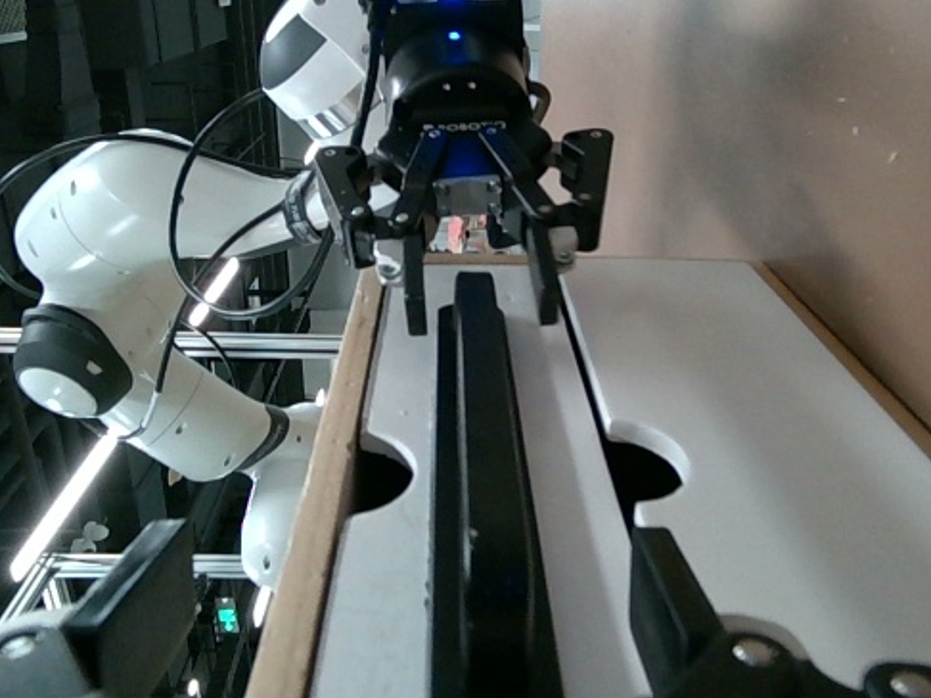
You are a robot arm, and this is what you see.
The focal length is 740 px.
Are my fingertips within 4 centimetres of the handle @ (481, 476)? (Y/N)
Y
